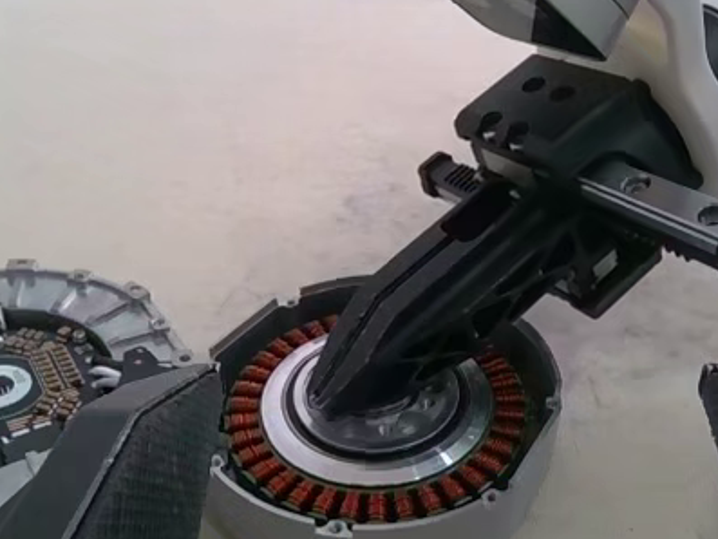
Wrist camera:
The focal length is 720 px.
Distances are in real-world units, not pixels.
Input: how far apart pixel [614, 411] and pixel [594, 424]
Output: 1 cm
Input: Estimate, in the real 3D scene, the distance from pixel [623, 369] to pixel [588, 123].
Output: 9 cm
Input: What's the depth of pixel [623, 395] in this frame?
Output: 21 cm
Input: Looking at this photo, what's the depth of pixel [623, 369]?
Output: 22 cm
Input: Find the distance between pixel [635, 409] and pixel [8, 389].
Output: 17 cm
